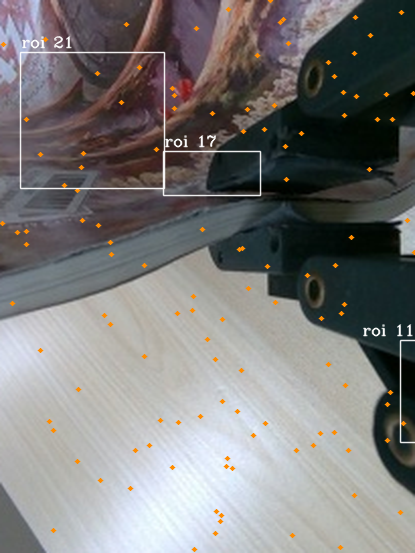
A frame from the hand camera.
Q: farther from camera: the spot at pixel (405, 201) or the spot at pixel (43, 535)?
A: the spot at pixel (43, 535)
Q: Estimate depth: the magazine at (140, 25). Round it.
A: 17 cm
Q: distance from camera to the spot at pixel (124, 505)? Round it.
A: 33 cm
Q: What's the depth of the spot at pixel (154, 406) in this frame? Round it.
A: 27 cm
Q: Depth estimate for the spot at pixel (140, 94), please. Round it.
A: 18 cm
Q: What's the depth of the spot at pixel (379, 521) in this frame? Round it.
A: 19 cm
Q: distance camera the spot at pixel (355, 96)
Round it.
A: 6 cm
